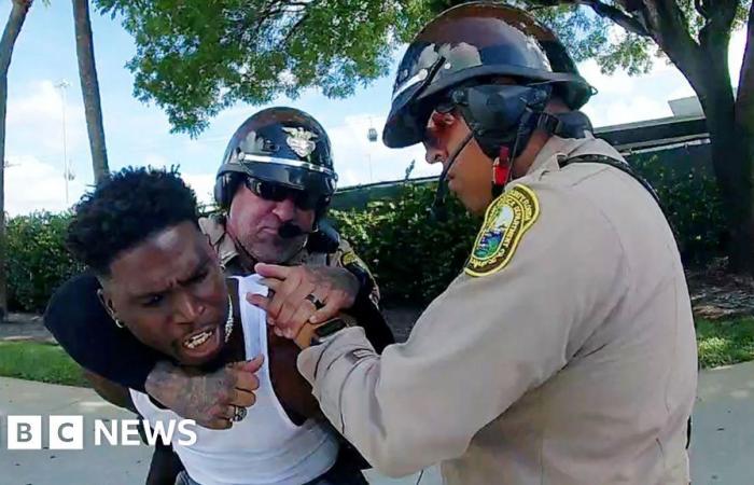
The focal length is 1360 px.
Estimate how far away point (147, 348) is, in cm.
211.6
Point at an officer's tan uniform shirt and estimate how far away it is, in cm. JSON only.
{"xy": [298, 258], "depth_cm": 254.9}
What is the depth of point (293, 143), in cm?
253.1
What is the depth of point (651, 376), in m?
1.82
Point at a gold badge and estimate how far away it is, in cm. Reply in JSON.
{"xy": [503, 230], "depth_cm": 177.4}
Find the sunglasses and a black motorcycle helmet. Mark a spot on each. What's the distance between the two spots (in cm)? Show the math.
Sunglasses: at (282, 193), depth: about 248.8 cm
Black motorcycle helmet: at (279, 155), depth: about 250.0 cm
Offset across the image: about 7.0 cm
Depth offset = 250.0 - 248.8 = 1.2 cm
Straight-line distance = sqrt(offset across the image^2 + depth offset^2) = sqrt(7.0^2 + 1.2^2) = 7.1 cm
